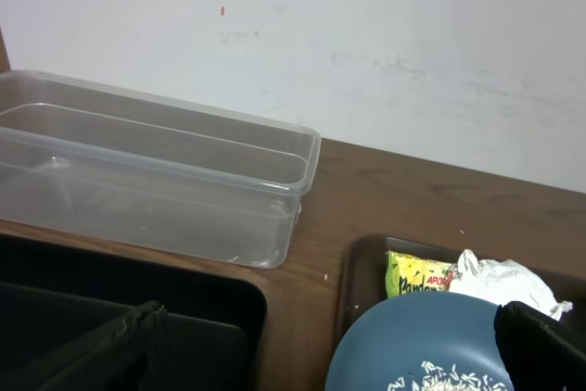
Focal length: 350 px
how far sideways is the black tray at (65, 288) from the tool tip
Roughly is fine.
20 cm left
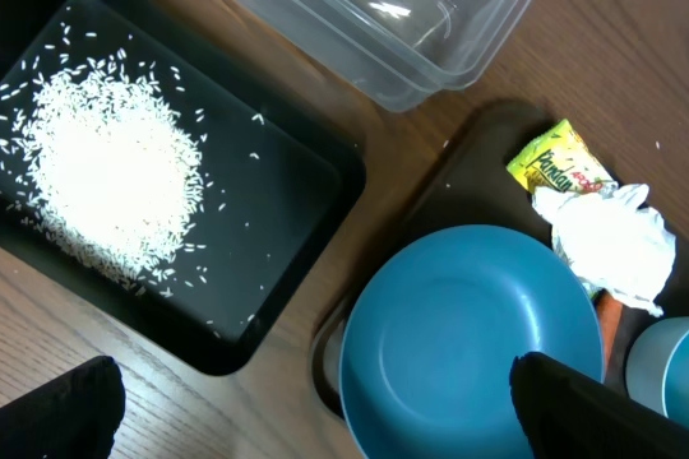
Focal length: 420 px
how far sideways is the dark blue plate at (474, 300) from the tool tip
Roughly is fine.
13 cm right
